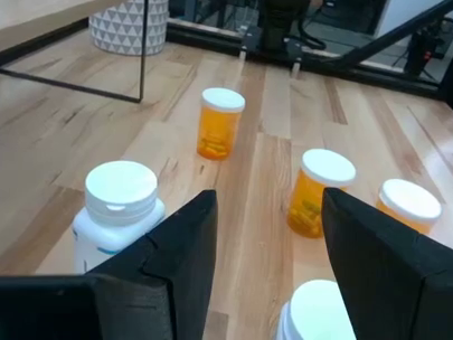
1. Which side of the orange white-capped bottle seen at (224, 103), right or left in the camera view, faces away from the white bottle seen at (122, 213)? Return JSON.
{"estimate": "right"}
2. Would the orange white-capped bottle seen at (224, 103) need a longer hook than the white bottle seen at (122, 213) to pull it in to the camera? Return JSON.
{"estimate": "yes"}
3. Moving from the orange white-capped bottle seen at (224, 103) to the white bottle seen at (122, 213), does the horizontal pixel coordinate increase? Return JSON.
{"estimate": "no"}
